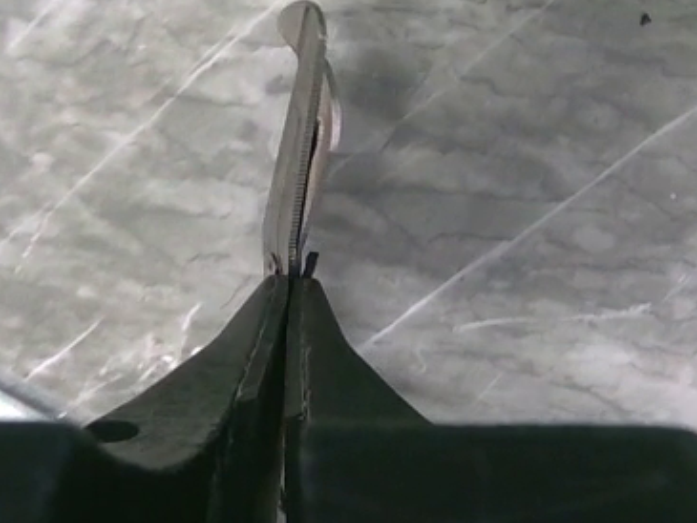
Of pixel 29,331 and pixel 472,119, the one in front from the camera's view is pixel 472,119.
Of pixel 235,42 and pixel 617,361, the one in front from the camera's view is pixel 235,42.
The distance from the camera to pixel 10,291 is 18.1 cm.
